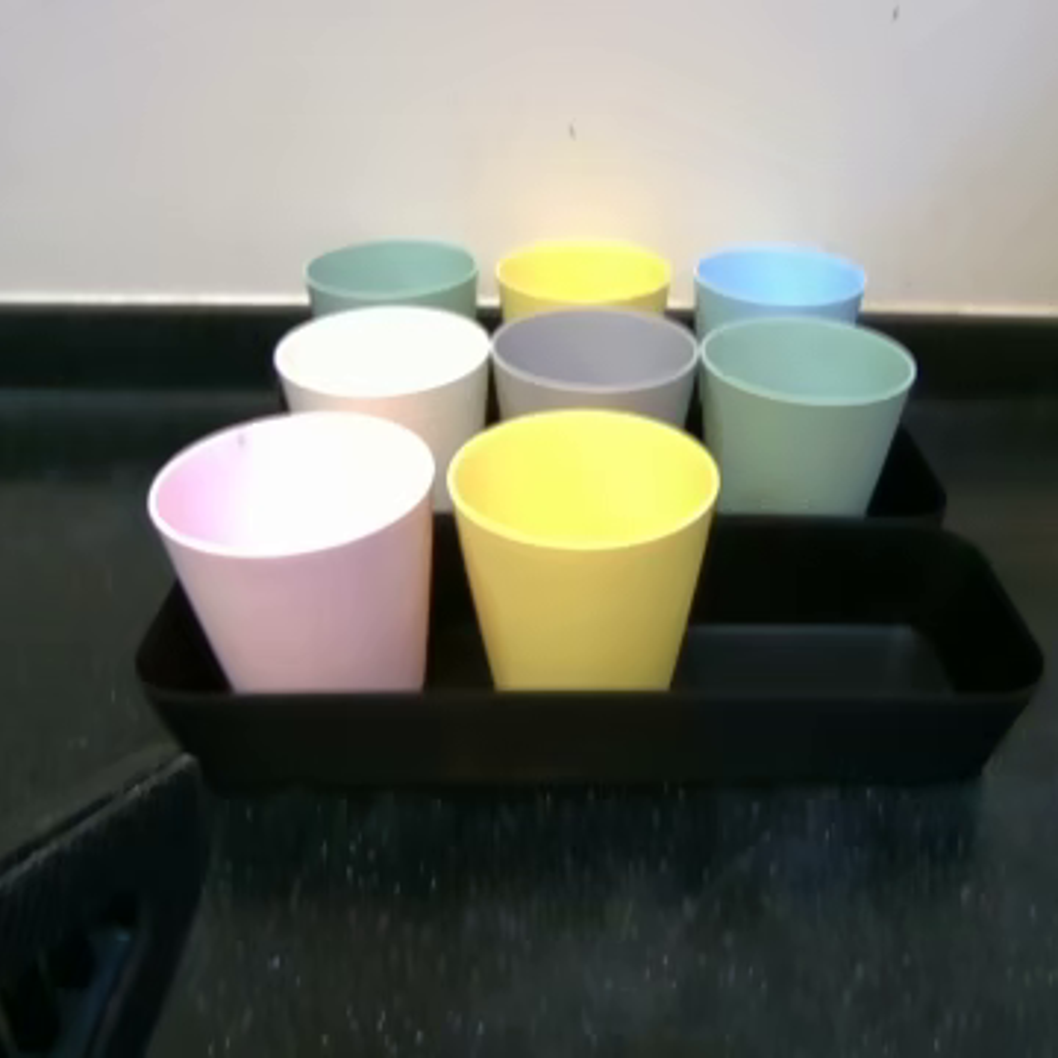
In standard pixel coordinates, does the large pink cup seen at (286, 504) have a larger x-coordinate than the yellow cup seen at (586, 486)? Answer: No
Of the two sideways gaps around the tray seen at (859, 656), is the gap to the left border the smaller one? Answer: No
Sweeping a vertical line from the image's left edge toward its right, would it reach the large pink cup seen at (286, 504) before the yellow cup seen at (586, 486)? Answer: Yes
